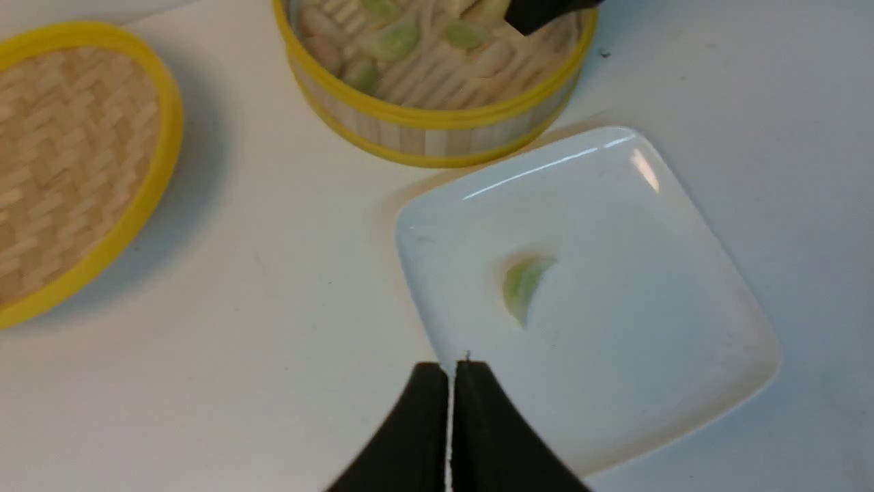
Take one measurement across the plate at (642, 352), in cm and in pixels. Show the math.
True size ≈ 24.2 cm
Edges: (513, 158), (657, 447)
Size in the image = √((657 − 513)² + (447 − 158)²) = 323 px
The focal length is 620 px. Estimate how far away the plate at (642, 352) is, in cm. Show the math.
Depth = focal length × true size ÷ size in the image = 620 × 24.2 ÷ 323 = 46.5 cm
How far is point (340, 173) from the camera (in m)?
0.505
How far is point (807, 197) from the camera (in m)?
0.522
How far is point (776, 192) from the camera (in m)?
0.522
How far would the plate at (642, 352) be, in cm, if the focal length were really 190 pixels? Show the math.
Depth = focal length × true size ÷ size in the image = 190 × 24.2 ÷ 323 = 14.2 cm
